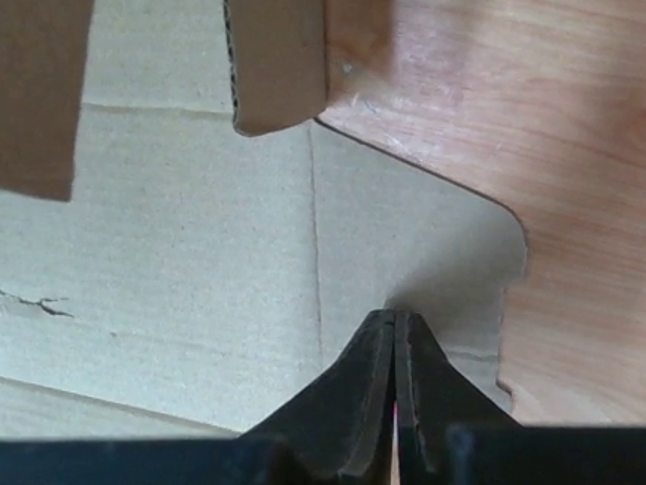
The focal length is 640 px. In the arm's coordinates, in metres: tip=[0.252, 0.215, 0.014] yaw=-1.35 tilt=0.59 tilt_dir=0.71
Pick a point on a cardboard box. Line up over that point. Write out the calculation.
Cardboard box: at (133, 309)
Going straight down, the gripper lands at: (379, 320)
Gap right in the picture ≈ -0.072 m
Gap up in the picture ≈ -0.007 m
Picture right, in the arm's axes = (cos(yaw), sin(yaw)) = (cos(-1.35), sin(-1.35)) = (0.219, -0.976)
Picture up, in the arm's axes = (-sin(yaw), cos(yaw)) = (0.976, 0.219)
Move = gap right · picture right + gap up · picture up = -0.072 · (0.219, -0.976) + (-0.007) · (0.976, 0.219) = (-0.023, 0.069) m
New position = tip + move = (0.252, 0.215) + (-0.023, 0.069) = (0.229, 0.284) m
Length of the move = √((-0.023)² + 0.069²) = 0.073 m
Lined up to begin with (within 0.02 m)? 0.073 ≥ 0.02, so no
